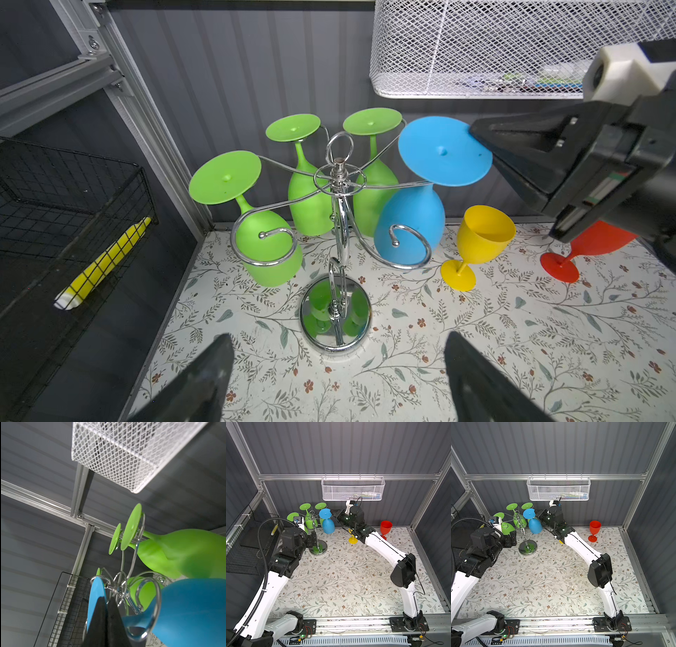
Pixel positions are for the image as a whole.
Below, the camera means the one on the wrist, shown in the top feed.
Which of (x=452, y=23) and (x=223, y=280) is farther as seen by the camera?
(x=223, y=280)

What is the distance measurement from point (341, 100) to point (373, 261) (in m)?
0.34

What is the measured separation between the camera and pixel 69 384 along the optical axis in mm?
337

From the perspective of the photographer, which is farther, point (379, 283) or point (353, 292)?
point (379, 283)

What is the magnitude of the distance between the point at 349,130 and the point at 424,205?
0.409 feet

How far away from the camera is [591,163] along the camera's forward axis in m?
0.13

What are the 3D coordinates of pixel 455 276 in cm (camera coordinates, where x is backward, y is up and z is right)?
(-53.4, -13.7, 26.5)

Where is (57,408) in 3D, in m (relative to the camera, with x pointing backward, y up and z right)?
(-0.321, -0.251, -0.382)

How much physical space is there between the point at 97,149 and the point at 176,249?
0.25m

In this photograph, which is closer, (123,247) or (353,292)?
(123,247)

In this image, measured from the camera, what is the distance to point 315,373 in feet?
1.35

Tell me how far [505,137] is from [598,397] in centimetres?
48.8

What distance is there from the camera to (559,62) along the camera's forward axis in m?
0.35

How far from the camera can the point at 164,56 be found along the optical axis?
40.3cm

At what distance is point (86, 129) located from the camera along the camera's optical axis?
36.4cm

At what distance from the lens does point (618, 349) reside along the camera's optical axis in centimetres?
43.7

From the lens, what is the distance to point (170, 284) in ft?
1.77

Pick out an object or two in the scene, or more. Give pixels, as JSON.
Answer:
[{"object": "chrome wine glass rack", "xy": [339, 218]}, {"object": "yellow glass", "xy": [479, 233]}]
